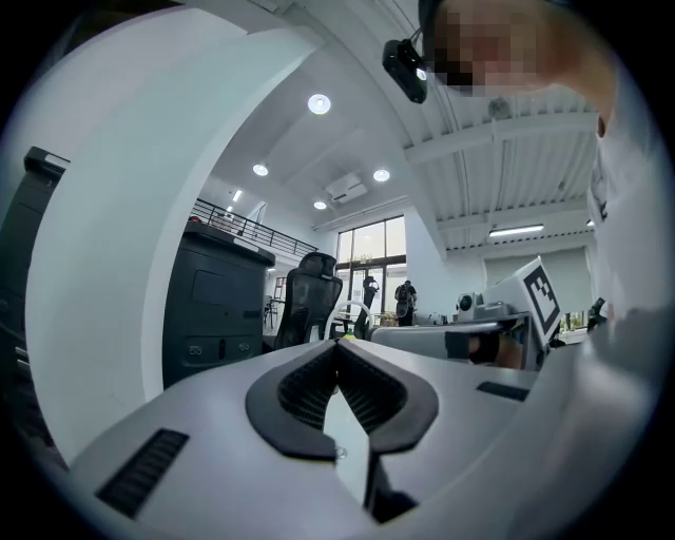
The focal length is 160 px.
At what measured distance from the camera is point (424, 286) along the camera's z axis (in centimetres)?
446.5

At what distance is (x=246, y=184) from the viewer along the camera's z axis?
195.82 inches

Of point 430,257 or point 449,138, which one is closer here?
point 449,138

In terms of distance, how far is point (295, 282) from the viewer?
96.8cm

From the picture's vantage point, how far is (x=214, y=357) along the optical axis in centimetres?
50.4

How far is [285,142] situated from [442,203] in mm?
4270

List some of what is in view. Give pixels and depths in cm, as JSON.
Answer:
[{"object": "tall black cabinet", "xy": [216, 307], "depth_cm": 54.5}, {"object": "black office chair", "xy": [315, 296], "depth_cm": 108.4}]

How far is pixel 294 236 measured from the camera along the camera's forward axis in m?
6.495

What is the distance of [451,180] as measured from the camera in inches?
71.83

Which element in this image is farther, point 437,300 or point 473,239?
point 437,300

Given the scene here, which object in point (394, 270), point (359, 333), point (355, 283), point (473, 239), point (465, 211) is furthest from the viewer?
point (355, 283)

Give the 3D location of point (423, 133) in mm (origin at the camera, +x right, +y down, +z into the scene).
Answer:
(967, -1448, 1283)

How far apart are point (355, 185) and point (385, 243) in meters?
2.355

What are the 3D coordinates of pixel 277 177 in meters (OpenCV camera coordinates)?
(-1.973, -3.169, 5.036)

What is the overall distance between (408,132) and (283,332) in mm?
2215

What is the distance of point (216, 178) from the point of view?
14.194 ft

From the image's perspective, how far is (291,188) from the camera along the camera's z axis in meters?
5.499

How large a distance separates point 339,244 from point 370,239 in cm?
156.6
